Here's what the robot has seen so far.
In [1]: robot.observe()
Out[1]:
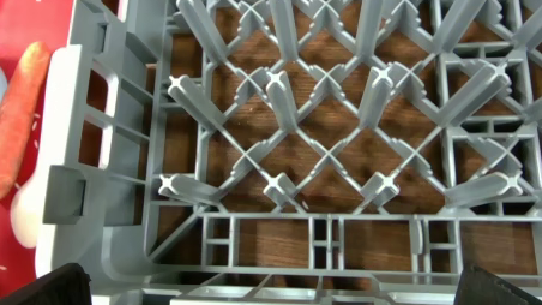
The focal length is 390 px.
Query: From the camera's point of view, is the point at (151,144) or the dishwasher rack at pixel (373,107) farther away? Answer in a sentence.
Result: In terms of distance to the camera, between the dishwasher rack at pixel (373,107) and the point at (151,144) the larger belongs to the point at (151,144).
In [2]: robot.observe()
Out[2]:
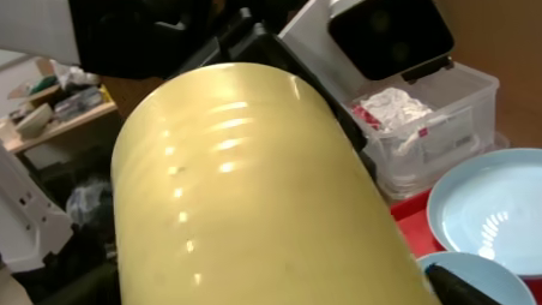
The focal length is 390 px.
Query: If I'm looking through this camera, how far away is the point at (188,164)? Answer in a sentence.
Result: The camera is separated from the point at (188,164) by 8.4 centimetres.
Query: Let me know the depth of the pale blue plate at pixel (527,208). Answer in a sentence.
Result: The camera's distance to the pale blue plate at pixel (527,208) comes out to 43.9 centimetres.
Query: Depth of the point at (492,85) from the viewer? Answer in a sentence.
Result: The camera is separated from the point at (492,85) by 50.0 centimetres.
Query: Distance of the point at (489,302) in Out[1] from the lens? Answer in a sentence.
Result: Looking through the camera, the point at (489,302) in Out[1] is about 8.2 centimetres away.
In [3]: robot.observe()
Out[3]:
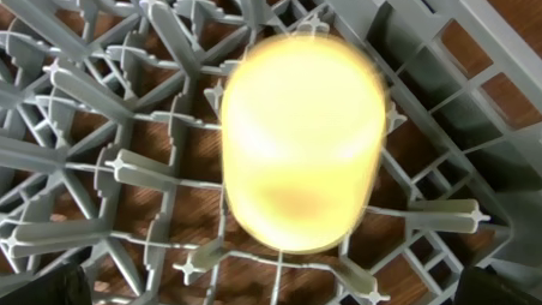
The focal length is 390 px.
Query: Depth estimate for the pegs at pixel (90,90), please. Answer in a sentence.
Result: The camera sees the pegs at pixel (90,90) at a depth of 19.7 centimetres.
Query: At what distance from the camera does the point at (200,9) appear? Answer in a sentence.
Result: The distance from the camera to the point at (200,9) is 24.9 centimetres.
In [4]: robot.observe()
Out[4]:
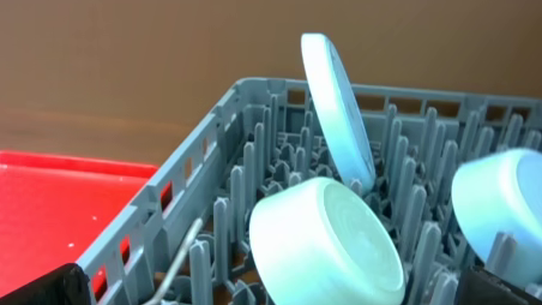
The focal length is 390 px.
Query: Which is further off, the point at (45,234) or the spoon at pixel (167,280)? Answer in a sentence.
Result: Depth comparison of the point at (45,234) and the spoon at pixel (167,280): the farther is the point at (45,234).
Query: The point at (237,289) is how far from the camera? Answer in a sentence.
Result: From the lens, the point at (237,289) is about 31.5 centimetres away.
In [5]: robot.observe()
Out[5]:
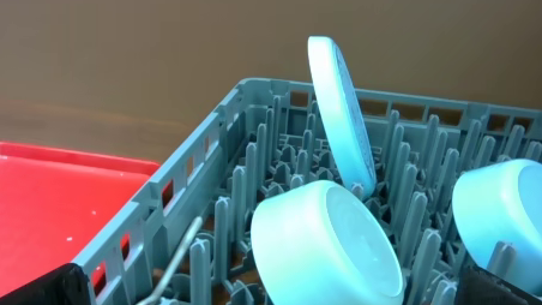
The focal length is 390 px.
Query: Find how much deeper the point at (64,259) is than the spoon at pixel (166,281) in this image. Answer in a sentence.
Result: With the spoon at pixel (166,281) set to zero depth, the point at (64,259) sits at 4.9 centimetres.
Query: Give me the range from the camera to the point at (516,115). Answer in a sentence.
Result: The image puts the point at (516,115) at a depth of 53.7 centimetres.
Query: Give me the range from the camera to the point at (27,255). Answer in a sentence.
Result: The point at (27,255) is at a depth of 36.3 centimetres.
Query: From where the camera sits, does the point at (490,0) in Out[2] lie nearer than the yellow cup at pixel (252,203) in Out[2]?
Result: No.
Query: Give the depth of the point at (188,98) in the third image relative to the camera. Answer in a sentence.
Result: The distance between the lens and the point at (188,98) in the third image is 25.0 centimetres.
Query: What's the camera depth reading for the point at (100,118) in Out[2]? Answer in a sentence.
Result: The distance from the camera to the point at (100,118) in Out[2] is 219.3 centimetres.
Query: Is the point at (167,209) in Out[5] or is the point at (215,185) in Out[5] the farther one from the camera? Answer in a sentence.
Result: As for the point at (167,209) in Out[5] and the point at (215,185) in Out[5], the farther away is the point at (215,185) in Out[5].
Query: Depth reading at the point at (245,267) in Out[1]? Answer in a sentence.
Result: The point at (245,267) in Out[1] has a depth from the camera of 25.2 centimetres.
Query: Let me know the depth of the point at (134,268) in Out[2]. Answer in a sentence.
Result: The z-distance from the camera to the point at (134,268) in Out[2] is 7.8 centimetres.
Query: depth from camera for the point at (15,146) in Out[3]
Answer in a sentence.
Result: Judging by eye, the point at (15,146) in Out[3] is 20.4 centimetres from the camera.
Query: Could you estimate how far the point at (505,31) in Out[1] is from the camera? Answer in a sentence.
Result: Looking through the camera, the point at (505,31) in Out[1] is about 26.0 centimetres away.
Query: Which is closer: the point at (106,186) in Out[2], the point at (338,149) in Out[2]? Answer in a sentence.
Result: Between the point at (106,186) in Out[2] and the point at (338,149) in Out[2], the one closer to the camera is the point at (338,149) in Out[2].
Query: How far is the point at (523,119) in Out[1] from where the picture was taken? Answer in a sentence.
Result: In camera coordinates, the point at (523,119) in Out[1] has a depth of 24.5 centimetres.
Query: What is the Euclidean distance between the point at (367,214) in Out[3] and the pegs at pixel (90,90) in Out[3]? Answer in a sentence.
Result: The distance separating the point at (367,214) in Out[3] and the pegs at pixel (90,90) in Out[3] is roughly 17.5 centimetres.
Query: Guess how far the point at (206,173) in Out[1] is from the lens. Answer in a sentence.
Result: From where the picture was taken, the point at (206,173) in Out[1] is about 27.9 centimetres away.
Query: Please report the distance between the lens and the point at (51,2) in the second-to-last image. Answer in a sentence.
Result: Judging by eye, the point at (51,2) in the second-to-last image is 60.9 centimetres from the camera.
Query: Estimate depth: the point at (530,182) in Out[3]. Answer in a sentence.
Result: Relative to the camera, the point at (530,182) in Out[3] sits at a depth of 20.5 centimetres.
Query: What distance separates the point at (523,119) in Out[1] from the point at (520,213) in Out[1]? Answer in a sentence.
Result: The distance from the point at (523,119) in Out[1] to the point at (520,213) in Out[1] is 5.9 centimetres.
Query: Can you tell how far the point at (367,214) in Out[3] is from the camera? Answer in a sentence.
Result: The z-distance from the camera to the point at (367,214) in Out[3] is 24.5 centimetres.
